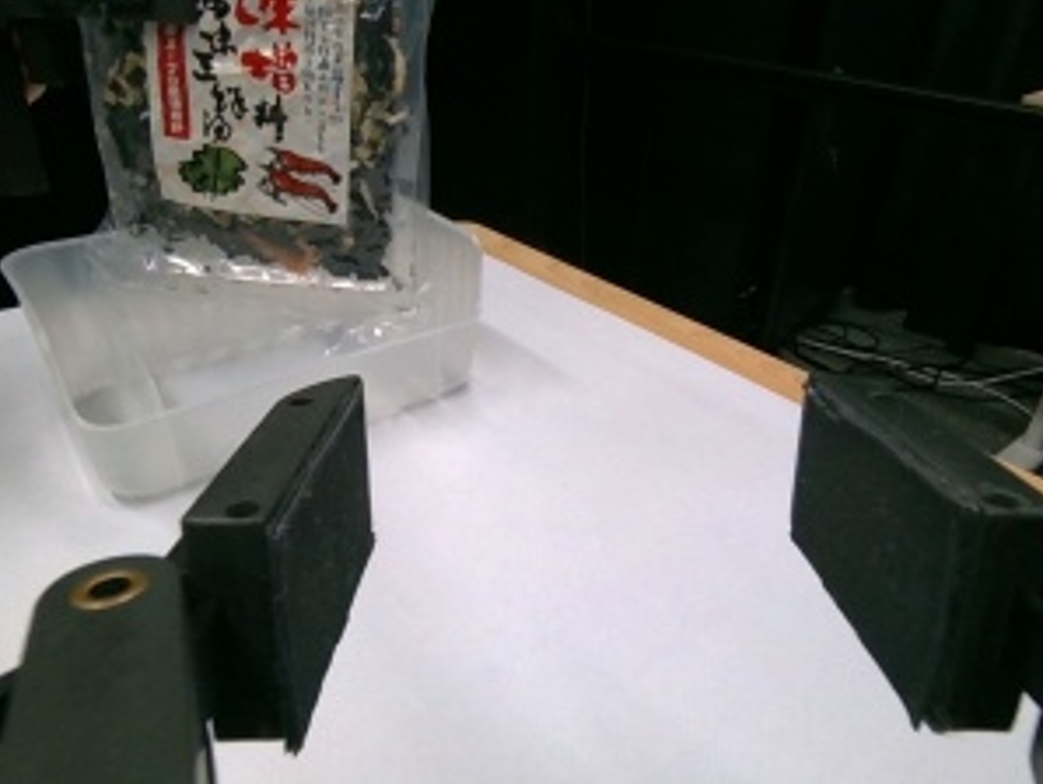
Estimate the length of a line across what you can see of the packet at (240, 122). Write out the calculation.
Actual span ≈ 16.2 cm
Edge pixels: (99, 122), (421, 122)
Apparent span = 421 − 99 = 322 px
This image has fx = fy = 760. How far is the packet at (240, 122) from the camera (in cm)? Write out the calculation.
Depth = focal length × actual span ÷ apparent span = 760 × 16.2 ÷ 322 = 38.2 cm
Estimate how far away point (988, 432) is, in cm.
170.1
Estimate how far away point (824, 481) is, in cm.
9.3
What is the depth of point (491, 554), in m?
0.351
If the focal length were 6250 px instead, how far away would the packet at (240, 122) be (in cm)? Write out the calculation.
Depth = focal length × actual span ÷ apparent span = 6250 × 16.2 ÷ 322 = 314.4 cm
